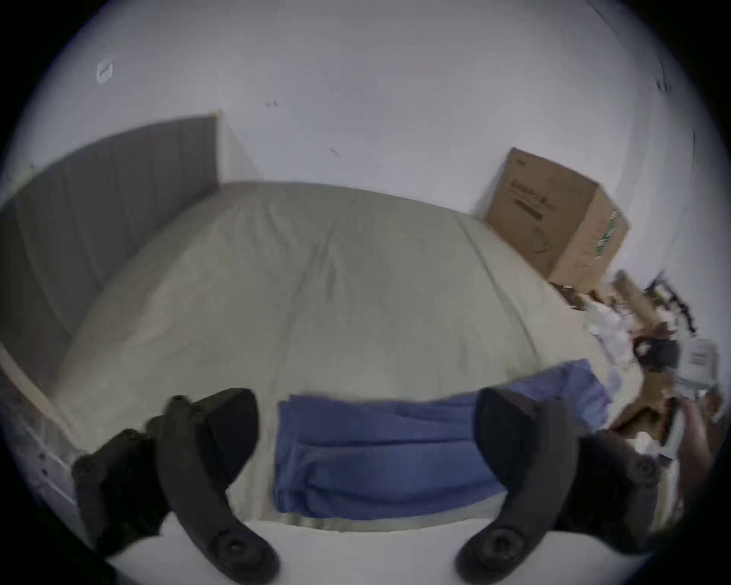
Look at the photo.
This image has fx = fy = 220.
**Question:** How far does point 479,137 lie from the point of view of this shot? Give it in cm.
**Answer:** 84.4cm

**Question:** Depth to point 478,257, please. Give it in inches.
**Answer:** 26.8in

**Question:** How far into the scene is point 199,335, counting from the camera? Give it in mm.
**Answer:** 284mm

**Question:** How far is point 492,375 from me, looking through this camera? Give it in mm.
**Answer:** 330mm

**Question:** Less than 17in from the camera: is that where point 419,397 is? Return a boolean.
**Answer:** true

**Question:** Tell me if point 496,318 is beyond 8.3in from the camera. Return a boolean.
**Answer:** true

